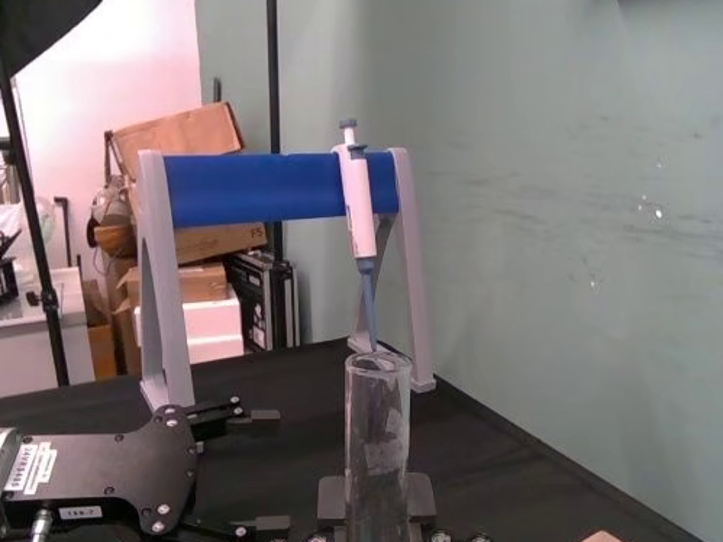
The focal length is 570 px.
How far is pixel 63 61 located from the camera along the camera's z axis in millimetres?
2260

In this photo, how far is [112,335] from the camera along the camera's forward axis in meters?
1.937

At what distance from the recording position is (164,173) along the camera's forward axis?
514mm

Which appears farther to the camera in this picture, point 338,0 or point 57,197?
point 57,197

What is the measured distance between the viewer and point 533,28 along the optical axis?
87.4 cm

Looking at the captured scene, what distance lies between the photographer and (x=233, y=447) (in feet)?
1.803

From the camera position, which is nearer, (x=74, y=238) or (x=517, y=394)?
(x=517, y=394)

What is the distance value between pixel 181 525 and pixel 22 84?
2446 millimetres

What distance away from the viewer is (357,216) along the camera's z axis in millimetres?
603

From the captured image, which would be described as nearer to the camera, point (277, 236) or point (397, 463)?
point (397, 463)

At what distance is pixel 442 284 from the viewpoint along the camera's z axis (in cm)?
114.7

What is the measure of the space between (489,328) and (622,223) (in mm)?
334

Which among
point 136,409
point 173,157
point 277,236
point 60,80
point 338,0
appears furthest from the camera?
point 60,80

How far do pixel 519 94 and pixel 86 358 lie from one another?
0.954m

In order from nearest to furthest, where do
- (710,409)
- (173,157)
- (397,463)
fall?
(397,463), (173,157), (710,409)

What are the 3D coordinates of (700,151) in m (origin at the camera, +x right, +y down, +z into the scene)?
(0.396, -0.140, 0.683)

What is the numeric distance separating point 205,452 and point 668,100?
670mm

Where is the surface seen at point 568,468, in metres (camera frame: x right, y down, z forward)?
(0.189, 0.181, 0.519)

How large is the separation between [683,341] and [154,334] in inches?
25.24

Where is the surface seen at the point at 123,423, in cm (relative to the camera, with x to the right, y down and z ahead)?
(-24.9, 16.0, 58.2)

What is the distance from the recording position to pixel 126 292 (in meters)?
1.716

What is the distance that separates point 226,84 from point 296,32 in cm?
70.1

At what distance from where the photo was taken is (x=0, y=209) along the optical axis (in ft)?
3.940
